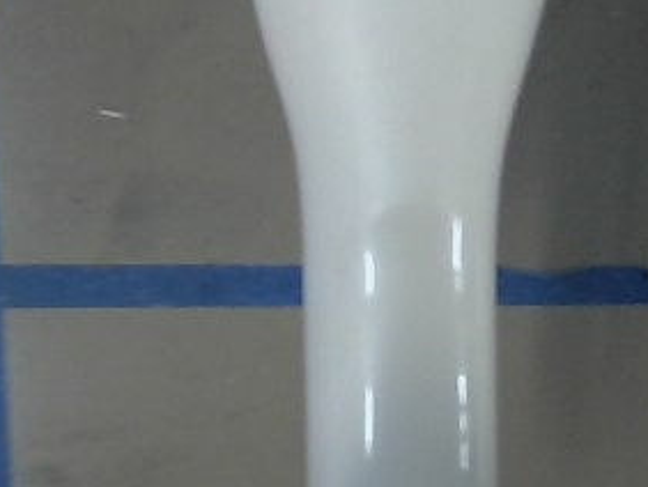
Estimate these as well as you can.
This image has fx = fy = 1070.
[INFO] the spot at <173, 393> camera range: 24 cm
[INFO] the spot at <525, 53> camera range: 13 cm
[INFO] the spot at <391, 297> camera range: 13 cm
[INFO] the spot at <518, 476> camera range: 26 cm
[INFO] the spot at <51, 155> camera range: 22 cm
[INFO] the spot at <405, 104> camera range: 12 cm
